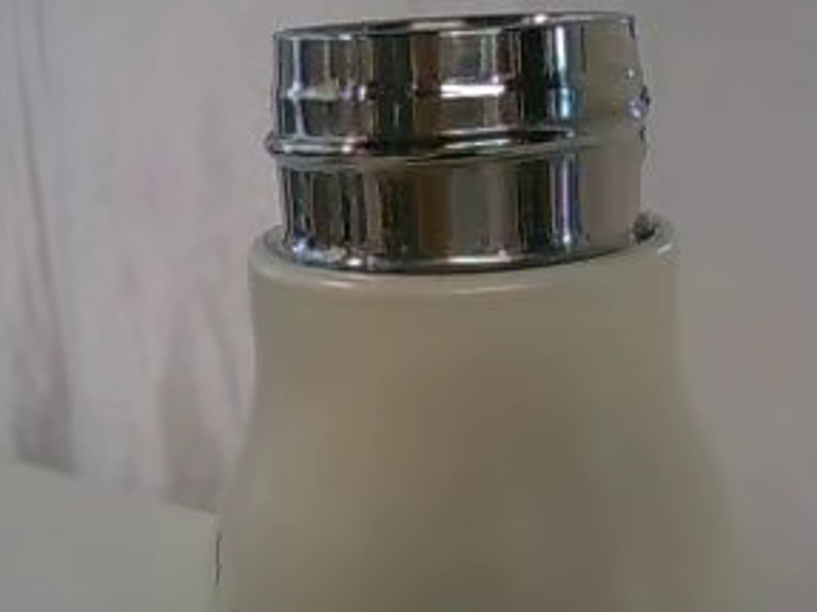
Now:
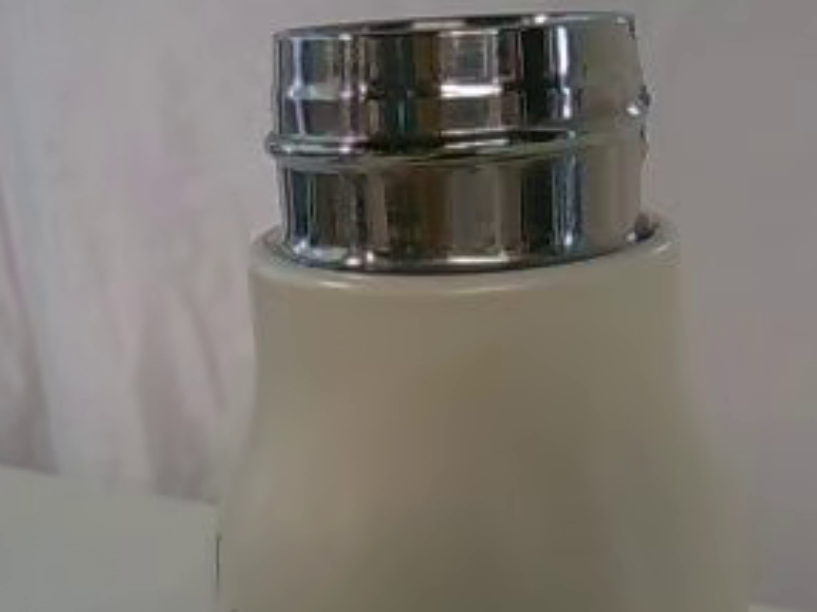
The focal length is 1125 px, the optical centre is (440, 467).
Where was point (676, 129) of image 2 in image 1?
[686, 201]
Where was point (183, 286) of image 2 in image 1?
[209, 306]
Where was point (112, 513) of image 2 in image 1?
[128, 521]
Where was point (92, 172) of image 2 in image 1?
[129, 191]
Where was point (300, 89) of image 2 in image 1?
on the gripper
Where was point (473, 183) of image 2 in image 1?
moved
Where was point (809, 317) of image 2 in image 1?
[800, 387]
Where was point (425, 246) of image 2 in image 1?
moved
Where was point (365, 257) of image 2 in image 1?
moved
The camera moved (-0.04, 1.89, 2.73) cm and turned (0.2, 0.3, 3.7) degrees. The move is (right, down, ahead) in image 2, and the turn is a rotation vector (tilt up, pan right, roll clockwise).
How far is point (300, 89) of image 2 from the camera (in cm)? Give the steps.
Same point in image 1: it moves with the camera, so can't triangulate
Depth by eye ≈ 11.1 cm
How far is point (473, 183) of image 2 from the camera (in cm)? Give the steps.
Same point in image 1: it moved, so can't triangulate
Depth by eye ≈ 10.6 cm
